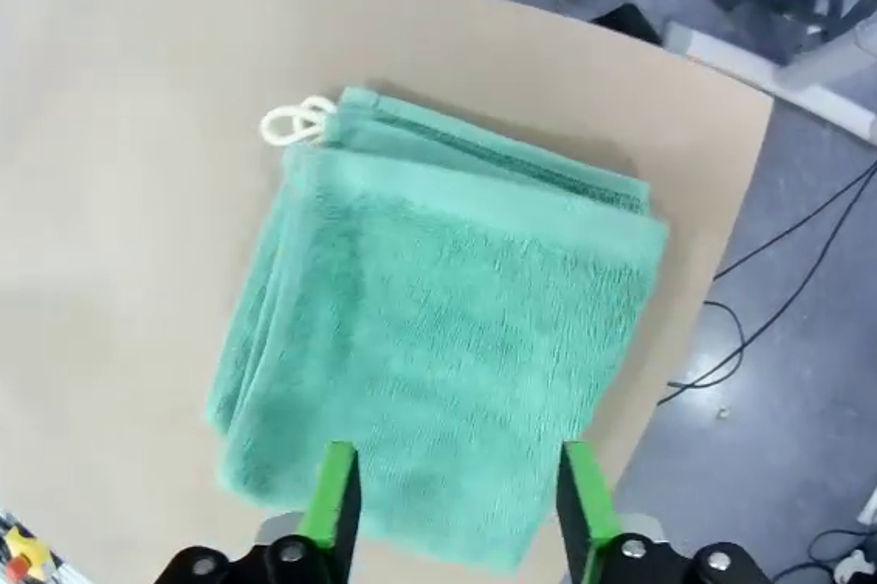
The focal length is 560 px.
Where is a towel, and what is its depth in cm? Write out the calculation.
Position in the image: (443, 330)
Opposite edges: (369, 534), (496, 133)
Apparent size = sqrt((496 - 369)**2 + (534 - 133)**2) = 421 px
Physical size ~ 20.3 cm
Depth = focal length * physical size / apparent size = 560 * 20.3 / 421 = 27.0 cm
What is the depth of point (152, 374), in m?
0.37
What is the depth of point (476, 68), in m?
0.26
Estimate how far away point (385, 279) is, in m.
0.25
